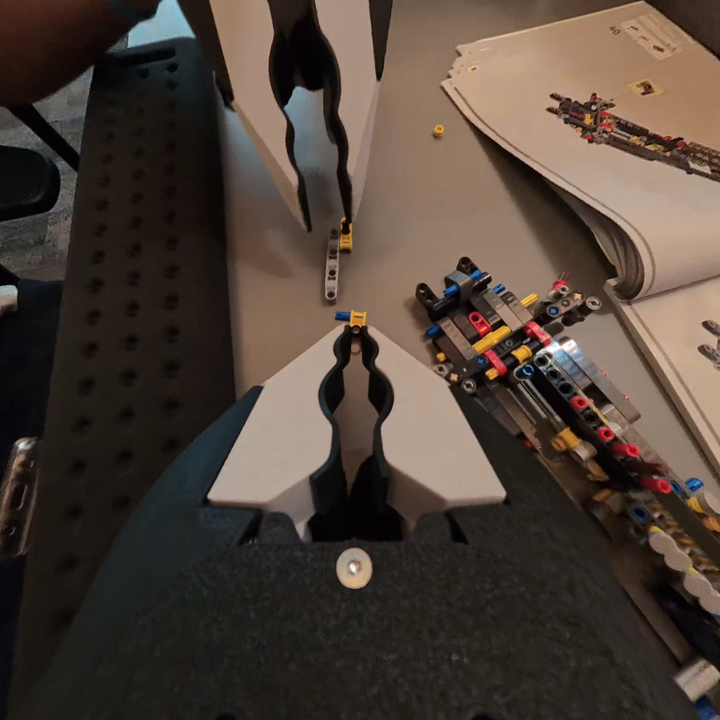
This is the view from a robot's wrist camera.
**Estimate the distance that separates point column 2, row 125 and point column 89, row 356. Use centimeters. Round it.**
approx. 209 cm

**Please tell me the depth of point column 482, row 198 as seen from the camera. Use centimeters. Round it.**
approx. 22 cm

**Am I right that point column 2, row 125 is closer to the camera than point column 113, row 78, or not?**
no

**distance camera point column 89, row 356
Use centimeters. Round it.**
approx. 17 cm

